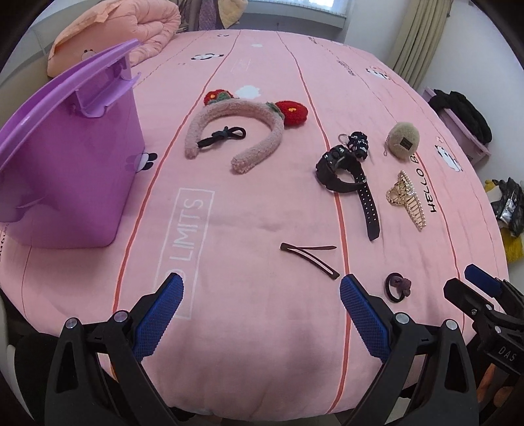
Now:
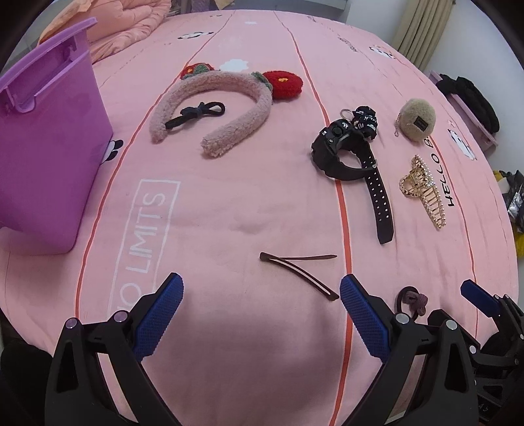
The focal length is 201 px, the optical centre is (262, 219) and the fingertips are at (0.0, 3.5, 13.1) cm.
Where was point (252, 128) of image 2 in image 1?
[269, 151]
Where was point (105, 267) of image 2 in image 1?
[149, 257]
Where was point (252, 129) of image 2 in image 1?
[270, 151]
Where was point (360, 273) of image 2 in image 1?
[354, 263]
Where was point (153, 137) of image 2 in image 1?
[188, 153]
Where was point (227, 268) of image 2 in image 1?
[255, 255]
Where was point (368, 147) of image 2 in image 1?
[360, 166]
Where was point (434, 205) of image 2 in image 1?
[416, 211]
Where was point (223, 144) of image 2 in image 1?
[248, 163]
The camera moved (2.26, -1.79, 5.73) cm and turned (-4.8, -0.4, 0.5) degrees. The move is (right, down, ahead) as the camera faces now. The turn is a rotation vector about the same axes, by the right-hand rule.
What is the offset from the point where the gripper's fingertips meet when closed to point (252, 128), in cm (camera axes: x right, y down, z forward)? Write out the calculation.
In image 1: (269, 151)
Lens distortion: too large to triangulate
Depth by eye ≈ 20.6 cm
Right of the camera ≈ -1.2 cm
Down from the camera ≈ -10.0 cm
Offset = (right, down, depth) - fingertips = (-1.2, -10.0, 20.6) - (0.0, 3.5, 13.1) = (-1.2, -13.5, 7.5) cm
Between the fingers? no
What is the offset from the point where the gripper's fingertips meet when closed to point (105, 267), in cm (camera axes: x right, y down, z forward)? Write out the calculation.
In image 1: (149, 257)
Lens distortion: too large to triangulate
Depth by eye ≈ 14.0 cm
Right of the camera ≈ -14.5 cm
Down from the camera ≈ 4.4 cm
Offset = (right, down, depth) - fingertips = (-14.5, 4.4, 14.0) - (0.0, 3.5, 13.1) = (-14.5, 0.9, 0.9) cm
Between the fingers? no
